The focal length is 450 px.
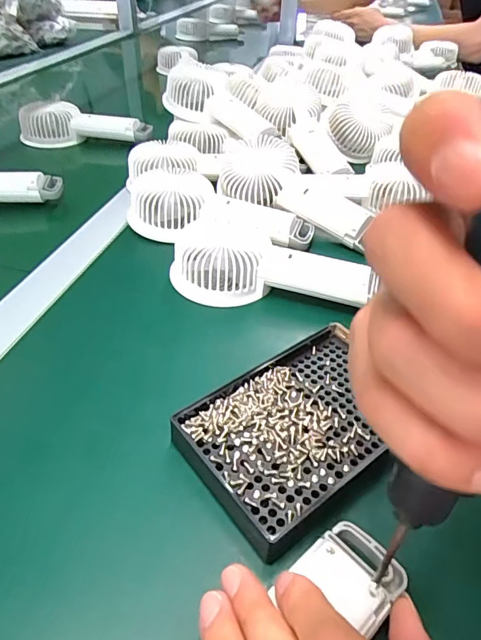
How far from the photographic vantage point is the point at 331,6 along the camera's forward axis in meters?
1.209

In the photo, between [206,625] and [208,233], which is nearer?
[206,625]

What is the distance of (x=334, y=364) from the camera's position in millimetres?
304

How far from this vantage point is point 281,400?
27.7 cm

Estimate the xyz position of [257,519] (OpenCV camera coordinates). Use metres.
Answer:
(0.008, 0.099, 0.224)

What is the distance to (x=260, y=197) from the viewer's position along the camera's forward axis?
0.446 m

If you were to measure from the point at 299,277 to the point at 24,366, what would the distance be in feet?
0.691

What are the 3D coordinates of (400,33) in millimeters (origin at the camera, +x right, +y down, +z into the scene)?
(323, -581, 915)

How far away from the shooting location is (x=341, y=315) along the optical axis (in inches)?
14.25

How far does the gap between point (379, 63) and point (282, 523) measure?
0.803 metres

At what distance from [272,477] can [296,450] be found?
2.1 cm

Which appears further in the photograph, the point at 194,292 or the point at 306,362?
the point at 194,292

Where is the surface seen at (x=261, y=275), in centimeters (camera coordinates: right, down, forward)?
(1.7, -3.5, 36.2)

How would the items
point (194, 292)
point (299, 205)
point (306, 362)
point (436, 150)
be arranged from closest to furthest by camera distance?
1. point (436, 150)
2. point (306, 362)
3. point (194, 292)
4. point (299, 205)

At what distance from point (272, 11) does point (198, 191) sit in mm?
898

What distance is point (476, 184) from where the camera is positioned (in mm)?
90

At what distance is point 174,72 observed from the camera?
0.546 m

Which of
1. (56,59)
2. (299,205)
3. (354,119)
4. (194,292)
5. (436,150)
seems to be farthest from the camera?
(56,59)

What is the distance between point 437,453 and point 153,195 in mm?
366

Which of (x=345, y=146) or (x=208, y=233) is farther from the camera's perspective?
(x=345, y=146)

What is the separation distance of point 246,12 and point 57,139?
3.543 ft

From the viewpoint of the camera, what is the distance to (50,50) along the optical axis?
3.152 feet

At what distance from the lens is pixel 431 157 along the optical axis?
0.096 m
